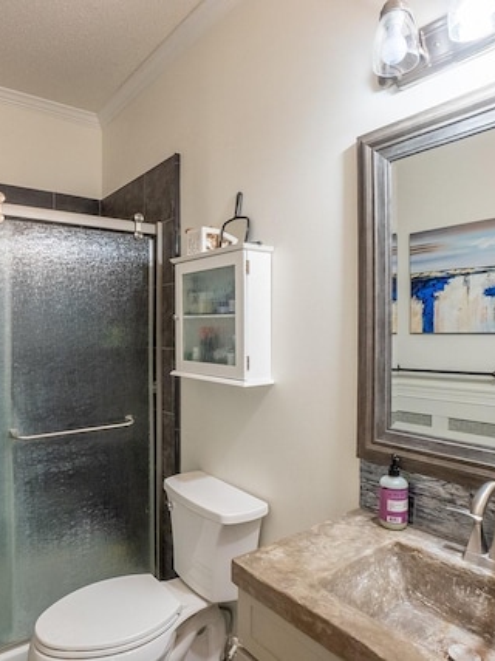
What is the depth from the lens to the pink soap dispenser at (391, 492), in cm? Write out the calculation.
Edges: (395, 454), (393, 529)
Physical span parallel to the image plane ~ 17.0 cm
Span in the image = sqrt((395 - 393)**2 + (529 - 454)**2) = 75 px
Focal length ~ 450 px
Depth = focal length * physical span / span in the image = 450 * 17.0 / 75 = 102.0 cm
